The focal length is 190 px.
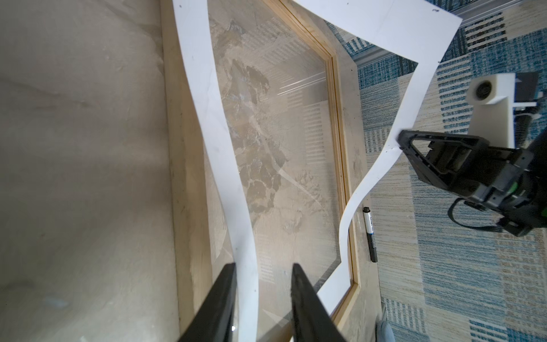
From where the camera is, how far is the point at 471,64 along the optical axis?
1.536 feet

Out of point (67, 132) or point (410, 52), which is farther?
point (410, 52)

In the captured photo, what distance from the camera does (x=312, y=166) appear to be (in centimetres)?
29.7

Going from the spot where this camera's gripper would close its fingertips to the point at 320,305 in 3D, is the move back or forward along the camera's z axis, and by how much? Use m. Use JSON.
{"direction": "back", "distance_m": 0.027}

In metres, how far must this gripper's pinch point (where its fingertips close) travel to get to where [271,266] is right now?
0.118

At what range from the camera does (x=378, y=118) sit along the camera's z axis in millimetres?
603

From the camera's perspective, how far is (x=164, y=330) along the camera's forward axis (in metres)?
0.119

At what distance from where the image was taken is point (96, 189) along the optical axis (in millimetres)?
101

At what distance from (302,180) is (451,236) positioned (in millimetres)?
521

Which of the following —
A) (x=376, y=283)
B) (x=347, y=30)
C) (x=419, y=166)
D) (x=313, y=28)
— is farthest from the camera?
(x=376, y=283)

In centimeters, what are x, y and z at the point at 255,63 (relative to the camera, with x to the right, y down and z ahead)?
(-0.8, -10.5, 21.1)

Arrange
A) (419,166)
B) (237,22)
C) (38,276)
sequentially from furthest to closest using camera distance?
(419,166) → (237,22) → (38,276)

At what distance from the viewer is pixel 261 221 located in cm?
19.6

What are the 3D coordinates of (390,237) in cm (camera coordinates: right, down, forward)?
(39.6, 21.0, 58.9)

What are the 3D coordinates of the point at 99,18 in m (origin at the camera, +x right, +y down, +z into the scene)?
(-0.093, -0.078, 0.108)

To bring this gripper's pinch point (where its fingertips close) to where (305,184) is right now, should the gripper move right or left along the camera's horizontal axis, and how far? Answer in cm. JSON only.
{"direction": "right", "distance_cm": 6.2}

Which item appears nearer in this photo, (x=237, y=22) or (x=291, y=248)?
(x=237, y=22)

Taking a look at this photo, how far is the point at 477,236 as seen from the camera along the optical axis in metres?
0.470

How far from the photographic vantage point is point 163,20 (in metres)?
0.134

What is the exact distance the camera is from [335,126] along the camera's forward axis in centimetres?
37.5

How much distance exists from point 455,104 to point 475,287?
42.9 cm

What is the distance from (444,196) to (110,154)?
2.300 feet

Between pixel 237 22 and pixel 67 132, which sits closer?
pixel 67 132

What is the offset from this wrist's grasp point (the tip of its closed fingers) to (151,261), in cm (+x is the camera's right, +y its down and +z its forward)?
(-6.7, 0.5, 2.3)

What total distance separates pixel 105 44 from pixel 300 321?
0.538 ft

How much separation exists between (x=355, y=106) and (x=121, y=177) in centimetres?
55.9
